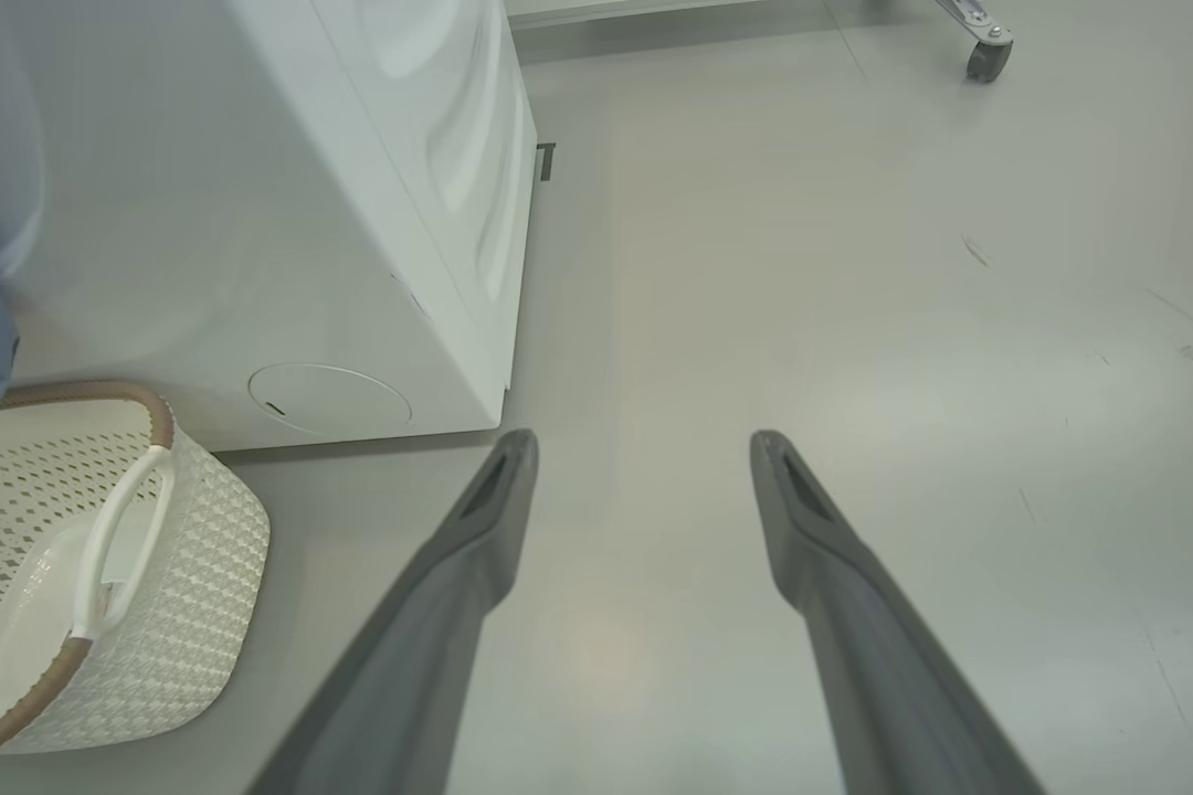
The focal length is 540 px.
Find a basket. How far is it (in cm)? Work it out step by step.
Position in the image: (162, 520)
Edge pixels: (91, 382), (91, 745)
Size in the image = 745 - 382 = 363 px
True size ~ 23.5 cm
Distance = focal length * true size / size in the image = 540 * 23.5 / 363 = 35.0 cm
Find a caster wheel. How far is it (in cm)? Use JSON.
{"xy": [992, 53], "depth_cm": 66.2}
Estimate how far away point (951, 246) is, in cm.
54.1
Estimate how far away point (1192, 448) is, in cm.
39.2
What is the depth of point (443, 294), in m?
0.359
